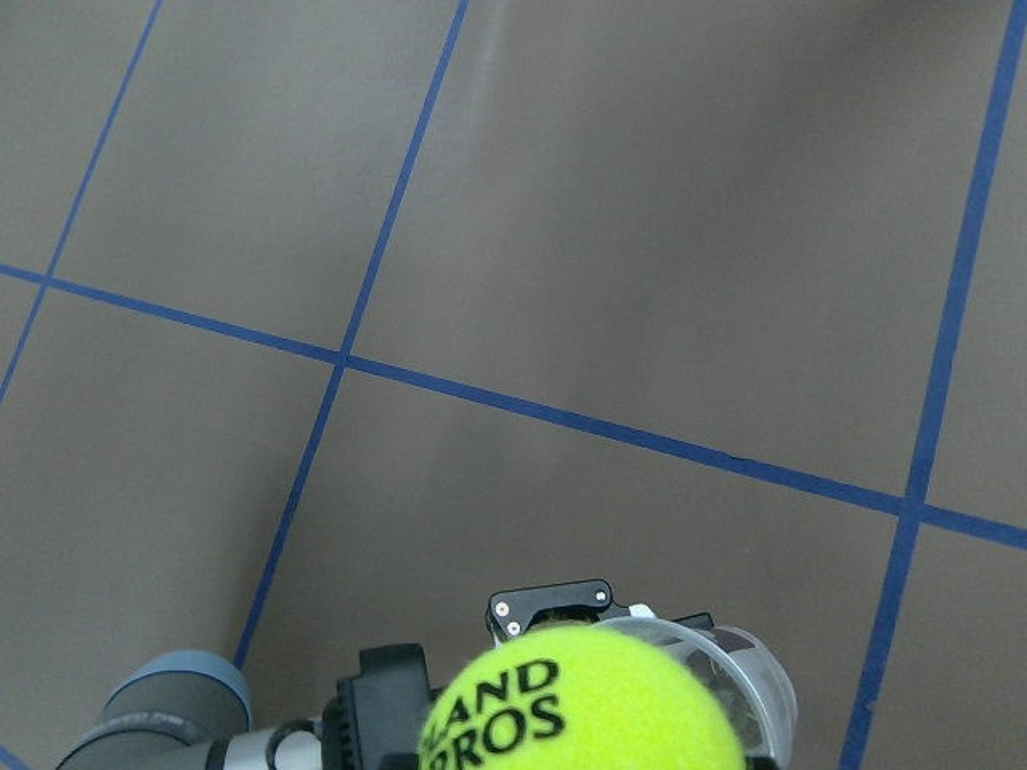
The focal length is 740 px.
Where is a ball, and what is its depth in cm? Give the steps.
Location: (568, 697)
Opposite edges: (440, 697), (713, 697)
Apparent size = 713 - 440 = 273 px
True size ≈ 5.6 cm
Distance = focal length · true size / apparent size = 740 · 5.6 / 273 = 15.2 cm
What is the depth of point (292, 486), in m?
0.568
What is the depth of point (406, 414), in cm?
54.1
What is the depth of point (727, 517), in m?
0.432
